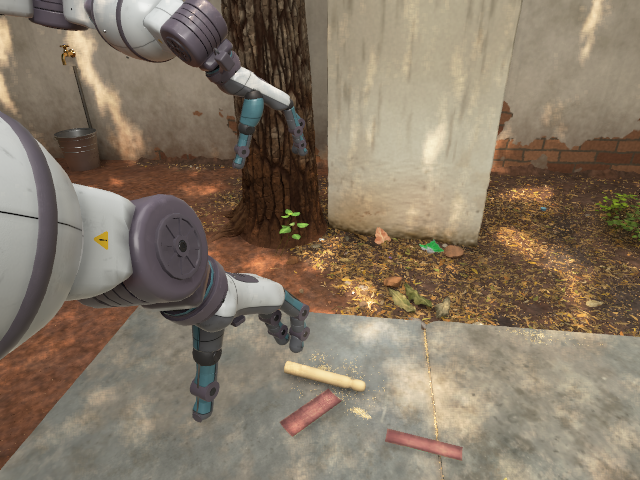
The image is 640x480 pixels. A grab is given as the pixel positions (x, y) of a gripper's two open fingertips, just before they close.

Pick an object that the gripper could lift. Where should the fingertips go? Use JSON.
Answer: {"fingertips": [[317, 364], [326, 396]]}

